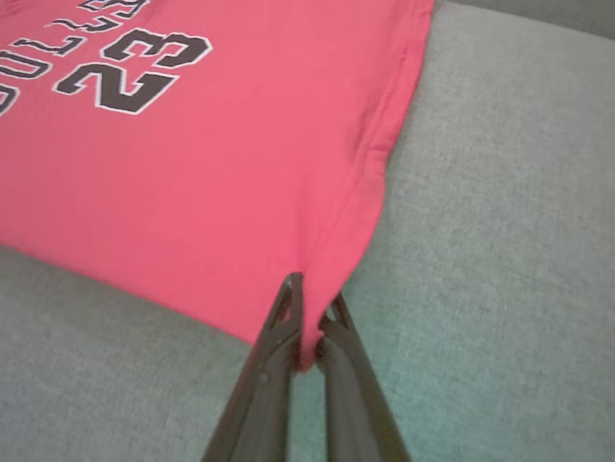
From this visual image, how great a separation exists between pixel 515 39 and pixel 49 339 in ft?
1.151

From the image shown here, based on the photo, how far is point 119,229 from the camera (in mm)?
154

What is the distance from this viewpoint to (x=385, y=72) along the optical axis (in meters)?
0.201

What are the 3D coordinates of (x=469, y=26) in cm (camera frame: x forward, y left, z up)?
(23.8, -11.8, 14.8)

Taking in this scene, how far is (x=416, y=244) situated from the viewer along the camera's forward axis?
0.161 m

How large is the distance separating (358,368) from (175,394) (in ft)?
0.386

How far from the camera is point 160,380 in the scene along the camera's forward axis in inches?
5.75

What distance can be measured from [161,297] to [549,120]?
236mm

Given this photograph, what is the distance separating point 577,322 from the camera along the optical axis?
0.468 feet

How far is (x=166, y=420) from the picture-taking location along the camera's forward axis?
140 mm

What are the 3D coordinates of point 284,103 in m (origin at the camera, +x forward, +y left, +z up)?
(0.191, 0.014, 0.074)

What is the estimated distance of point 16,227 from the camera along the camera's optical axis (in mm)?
155

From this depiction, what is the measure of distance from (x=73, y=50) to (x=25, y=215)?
0.461ft

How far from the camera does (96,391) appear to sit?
5.80 inches

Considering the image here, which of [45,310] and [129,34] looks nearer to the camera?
[45,310]

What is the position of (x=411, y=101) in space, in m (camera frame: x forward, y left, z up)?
(0.200, -0.064, 0.079)

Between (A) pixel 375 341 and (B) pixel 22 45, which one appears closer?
(A) pixel 375 341

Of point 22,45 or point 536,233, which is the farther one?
point 22,45

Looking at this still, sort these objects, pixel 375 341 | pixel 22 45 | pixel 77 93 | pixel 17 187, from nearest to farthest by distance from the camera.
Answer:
pixel 375 341 → pixel 17 187 → pixel 77 93 → pixel 22 45

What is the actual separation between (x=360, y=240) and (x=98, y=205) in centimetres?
13.2

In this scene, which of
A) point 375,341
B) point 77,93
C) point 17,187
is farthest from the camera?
point 77,93

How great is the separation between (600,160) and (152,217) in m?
0.245

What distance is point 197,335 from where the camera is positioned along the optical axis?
151 millimetres
